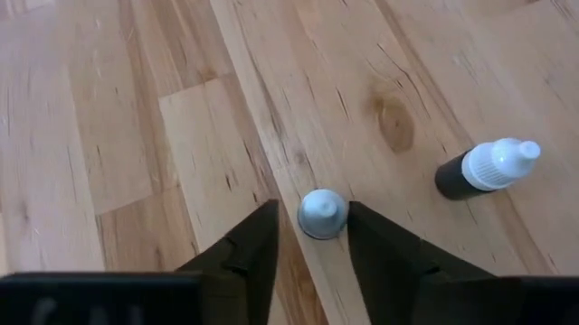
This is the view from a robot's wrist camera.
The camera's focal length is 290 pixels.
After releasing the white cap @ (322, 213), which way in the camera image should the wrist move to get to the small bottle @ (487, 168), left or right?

Right.

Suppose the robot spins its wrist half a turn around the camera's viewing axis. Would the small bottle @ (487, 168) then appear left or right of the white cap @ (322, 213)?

Left.

